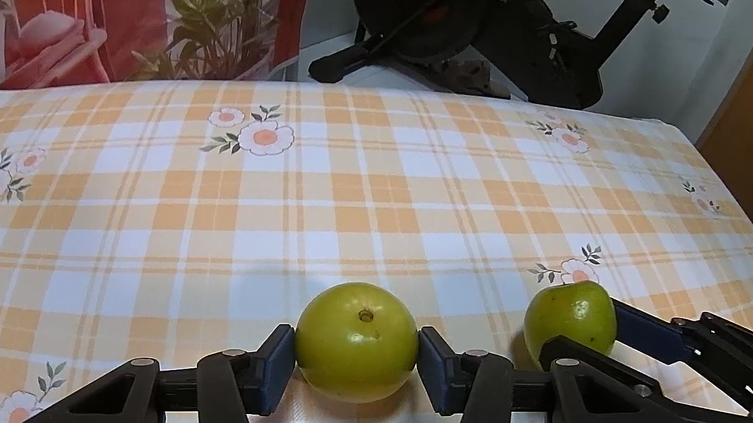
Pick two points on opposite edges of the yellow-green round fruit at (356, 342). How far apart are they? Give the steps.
Real size ≈ 4.5 cm
Edges: (356, 282), (356, 403)
Size in the image = 403 - 282 = 121 px
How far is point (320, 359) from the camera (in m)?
0.140
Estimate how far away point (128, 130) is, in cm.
26.5
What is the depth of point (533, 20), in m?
0.812
